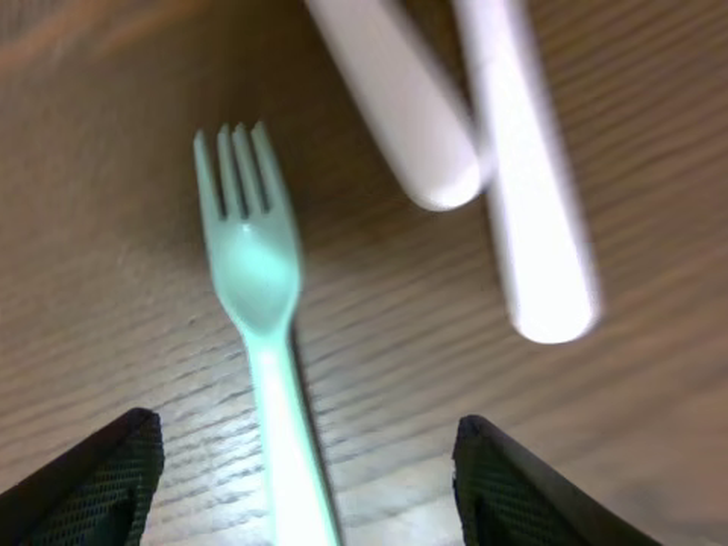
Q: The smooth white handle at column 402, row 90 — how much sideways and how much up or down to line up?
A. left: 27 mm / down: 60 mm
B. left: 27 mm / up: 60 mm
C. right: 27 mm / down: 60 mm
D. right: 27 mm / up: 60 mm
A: D
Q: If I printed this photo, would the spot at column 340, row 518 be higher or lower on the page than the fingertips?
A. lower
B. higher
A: A
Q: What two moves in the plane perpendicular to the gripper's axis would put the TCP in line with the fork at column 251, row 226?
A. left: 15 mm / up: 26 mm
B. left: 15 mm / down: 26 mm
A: A
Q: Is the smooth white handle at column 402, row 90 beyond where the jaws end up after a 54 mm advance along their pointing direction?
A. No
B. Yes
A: B
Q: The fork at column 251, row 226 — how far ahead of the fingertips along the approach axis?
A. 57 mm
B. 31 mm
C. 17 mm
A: A
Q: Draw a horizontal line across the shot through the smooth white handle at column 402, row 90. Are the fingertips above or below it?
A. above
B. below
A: B
